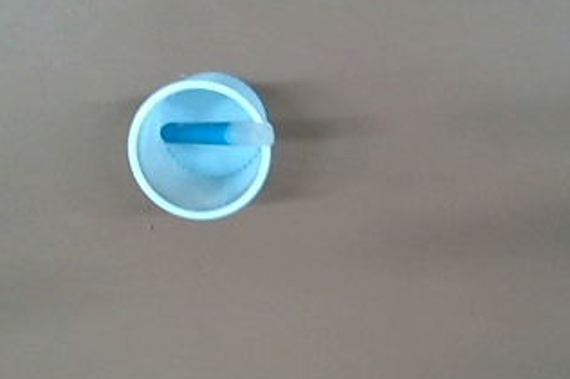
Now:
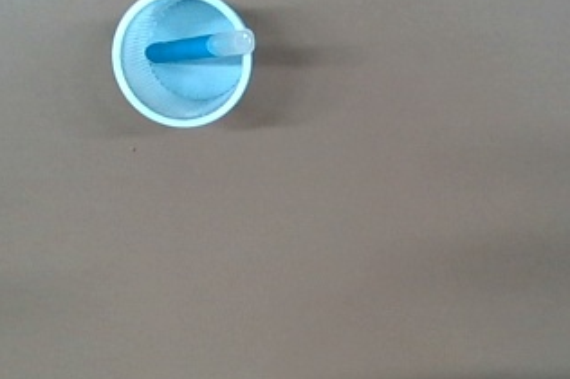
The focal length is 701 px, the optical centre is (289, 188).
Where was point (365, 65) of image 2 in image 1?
[385, 136]
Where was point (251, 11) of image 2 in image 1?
[267, 86]
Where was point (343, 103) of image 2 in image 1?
[364, 175]
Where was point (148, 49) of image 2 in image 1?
[164, 132]
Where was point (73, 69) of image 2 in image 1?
[87, 150]
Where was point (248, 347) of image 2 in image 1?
out of view
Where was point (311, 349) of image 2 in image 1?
out of view
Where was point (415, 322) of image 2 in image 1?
out of view
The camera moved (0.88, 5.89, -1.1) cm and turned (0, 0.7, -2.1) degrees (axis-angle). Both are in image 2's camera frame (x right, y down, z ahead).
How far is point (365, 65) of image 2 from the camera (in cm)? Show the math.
In image 1: (385, 136)
Lens distortion: small
With the camera's turn undone = (385, 136) rotated by (0, -0.7, 2.1) degrees = (378, 139)
Disparity in y = 139 - 65 = 74 px
Pixels from centre = 139 - 188 = -49 px
Depth = (focal length · move down - pixels from centre · move ahead) / disparity = (701 · 5.89 - (-49) · (-1.1)) / 74 = (4128.89 - 53.9) / 74 = 4074.99 / 74 = 55.1 cm
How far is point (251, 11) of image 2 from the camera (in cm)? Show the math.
In image 1: (267, 86)
Lens distortion: small
With the camera's turn undone = (267, 86) rotated by (0, -0.7, 2.1) degrees = (262, 85)
Disparity in y = 85 - 11 = 74 px
Pixels from centre = 85 - 188 = -103 px
Depth = (focal length · move down - pixels from centre · move ahead) / disparity = (701 · 5.89 - (-103) · (-1.1)) / 74 = (4128.89 - 113.3) / 74 = 4015.59 / 74 = 54.3 cm
